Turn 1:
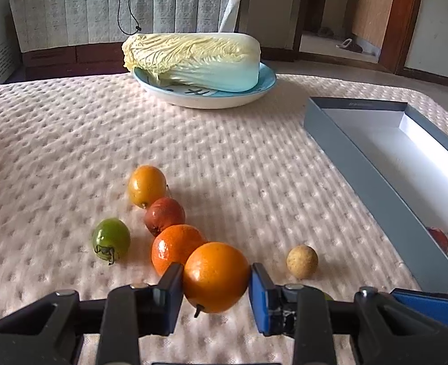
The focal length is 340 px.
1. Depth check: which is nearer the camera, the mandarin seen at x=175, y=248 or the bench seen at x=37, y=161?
The mandarin.
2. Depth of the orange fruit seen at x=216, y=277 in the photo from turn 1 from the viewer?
Maybe 5.3 in.
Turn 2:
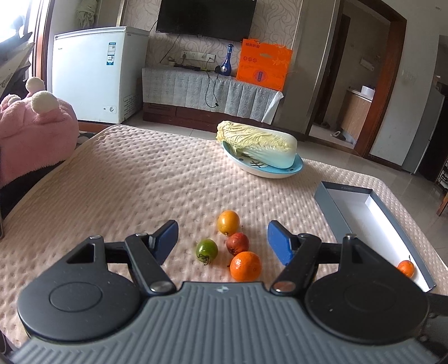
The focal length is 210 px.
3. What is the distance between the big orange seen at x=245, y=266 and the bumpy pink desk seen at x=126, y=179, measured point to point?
Estimated: 10.2 in.
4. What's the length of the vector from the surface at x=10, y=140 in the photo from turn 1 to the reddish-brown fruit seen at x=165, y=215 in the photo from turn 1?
9.6 in
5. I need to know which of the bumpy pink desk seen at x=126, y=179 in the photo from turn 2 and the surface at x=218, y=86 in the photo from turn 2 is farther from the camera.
The surface at x=218, y=86 in the photo from turn 2, by depth.
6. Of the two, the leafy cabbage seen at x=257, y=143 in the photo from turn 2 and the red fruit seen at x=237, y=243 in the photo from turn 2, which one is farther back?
The leafy cabbage sits farther back.
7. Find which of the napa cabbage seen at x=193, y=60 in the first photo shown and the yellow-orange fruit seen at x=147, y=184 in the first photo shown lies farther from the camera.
I'd go with the napa cabbage.
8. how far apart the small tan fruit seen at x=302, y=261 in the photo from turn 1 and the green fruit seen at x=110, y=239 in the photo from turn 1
They're about 5.2 in apart.
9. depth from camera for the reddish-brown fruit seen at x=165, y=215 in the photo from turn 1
Its depth is about 9.3 in.
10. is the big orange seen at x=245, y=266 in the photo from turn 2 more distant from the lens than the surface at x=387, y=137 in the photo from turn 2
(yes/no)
No
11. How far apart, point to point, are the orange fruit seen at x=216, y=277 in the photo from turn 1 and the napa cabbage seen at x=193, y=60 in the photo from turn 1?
Roughly 13.9 in.
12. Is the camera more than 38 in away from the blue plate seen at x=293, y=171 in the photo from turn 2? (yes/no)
No
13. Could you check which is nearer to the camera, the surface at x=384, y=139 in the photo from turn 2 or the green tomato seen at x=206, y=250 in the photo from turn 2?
The nearer one is the green tomato seen at x=206, y=250 in the photo from turn 2.
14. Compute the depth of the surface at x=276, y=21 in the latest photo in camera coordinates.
It's 63.2 in away.
